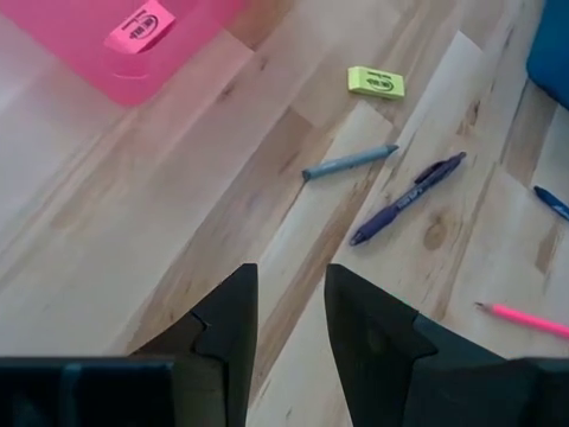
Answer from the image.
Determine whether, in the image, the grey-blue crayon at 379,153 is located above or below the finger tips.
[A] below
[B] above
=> [B]
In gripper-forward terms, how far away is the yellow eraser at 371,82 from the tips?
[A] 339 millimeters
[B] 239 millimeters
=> [B]
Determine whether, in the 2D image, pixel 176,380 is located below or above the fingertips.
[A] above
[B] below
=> [B]
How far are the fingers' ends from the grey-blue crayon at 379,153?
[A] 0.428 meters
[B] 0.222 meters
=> [B]
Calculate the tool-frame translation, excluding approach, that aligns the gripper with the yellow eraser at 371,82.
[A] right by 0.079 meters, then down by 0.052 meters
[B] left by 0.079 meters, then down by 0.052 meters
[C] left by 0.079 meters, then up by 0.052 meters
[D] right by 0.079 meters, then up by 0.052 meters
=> [D]
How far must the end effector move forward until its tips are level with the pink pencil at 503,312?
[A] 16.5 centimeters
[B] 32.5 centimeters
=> [A]
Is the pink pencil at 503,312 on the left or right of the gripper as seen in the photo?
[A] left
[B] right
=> [B]
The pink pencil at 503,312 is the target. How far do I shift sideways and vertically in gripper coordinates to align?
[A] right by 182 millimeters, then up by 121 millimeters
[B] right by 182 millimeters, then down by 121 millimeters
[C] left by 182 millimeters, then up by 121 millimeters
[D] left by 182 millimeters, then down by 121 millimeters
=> [B]
